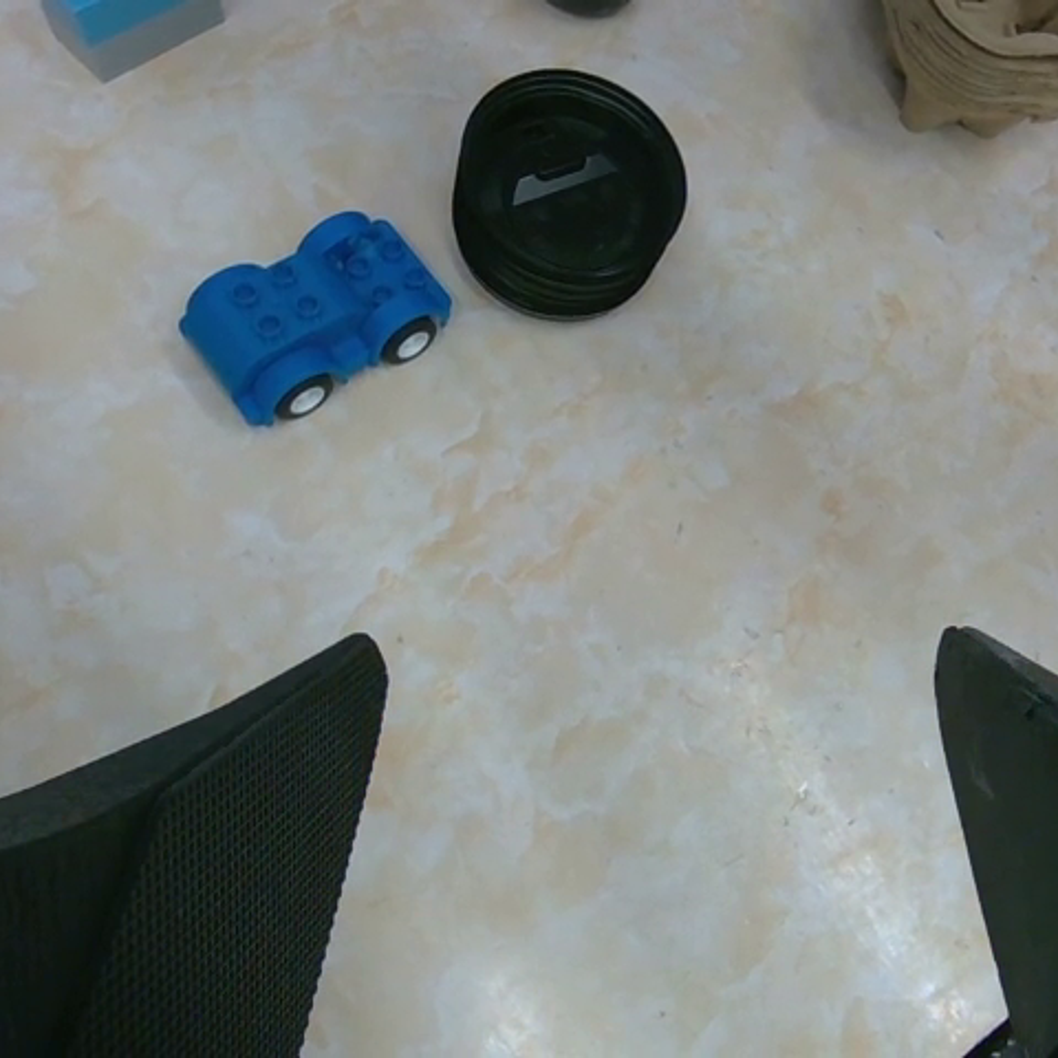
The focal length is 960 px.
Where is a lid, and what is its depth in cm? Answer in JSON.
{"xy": [569, 170], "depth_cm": 39.4}
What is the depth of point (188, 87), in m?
0.420
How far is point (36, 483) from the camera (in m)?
0.350
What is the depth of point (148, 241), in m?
0.392
